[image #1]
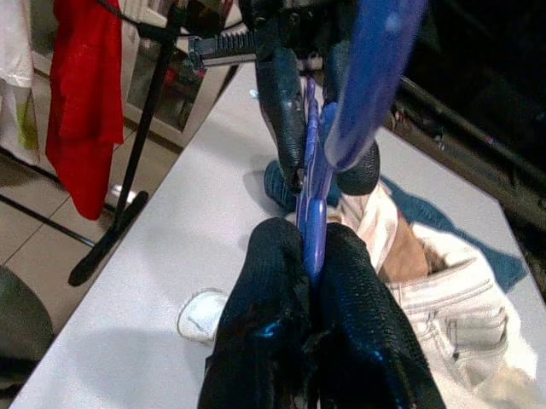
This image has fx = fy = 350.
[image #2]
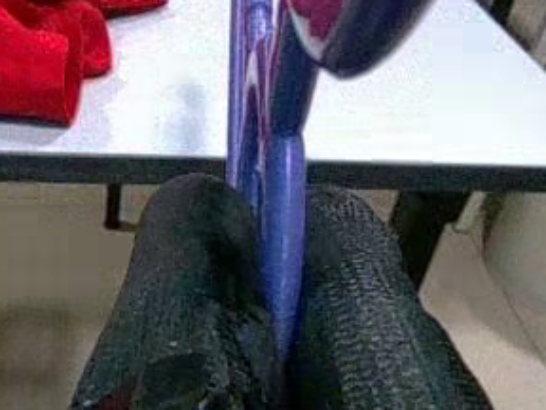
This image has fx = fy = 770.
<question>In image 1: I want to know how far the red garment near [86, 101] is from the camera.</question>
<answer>697 mm.</answer>
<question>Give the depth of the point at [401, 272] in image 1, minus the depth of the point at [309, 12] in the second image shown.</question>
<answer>302 mm.</answer>
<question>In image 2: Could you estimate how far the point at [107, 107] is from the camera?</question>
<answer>343 mm.</answer>
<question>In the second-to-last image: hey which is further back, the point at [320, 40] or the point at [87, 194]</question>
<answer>The point at [87, 194].</answer>
